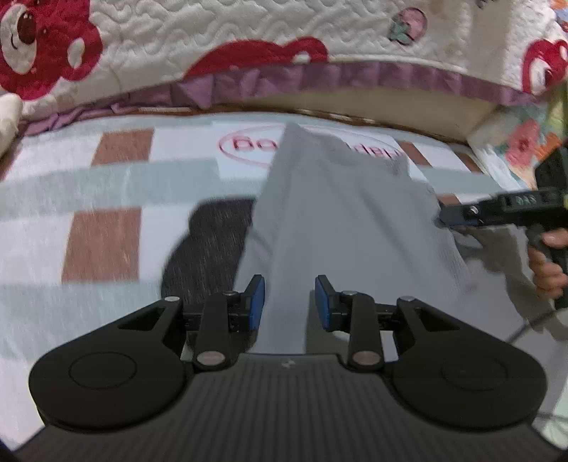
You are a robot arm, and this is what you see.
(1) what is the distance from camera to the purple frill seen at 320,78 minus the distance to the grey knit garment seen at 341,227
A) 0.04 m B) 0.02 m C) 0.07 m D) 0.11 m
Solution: D
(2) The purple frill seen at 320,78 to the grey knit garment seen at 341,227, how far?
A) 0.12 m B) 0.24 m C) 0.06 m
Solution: B
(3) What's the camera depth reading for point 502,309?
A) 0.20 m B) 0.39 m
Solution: A
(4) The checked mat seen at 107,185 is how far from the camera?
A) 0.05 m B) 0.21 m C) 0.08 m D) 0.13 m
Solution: B
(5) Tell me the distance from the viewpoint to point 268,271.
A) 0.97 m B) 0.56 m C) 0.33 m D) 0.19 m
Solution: D
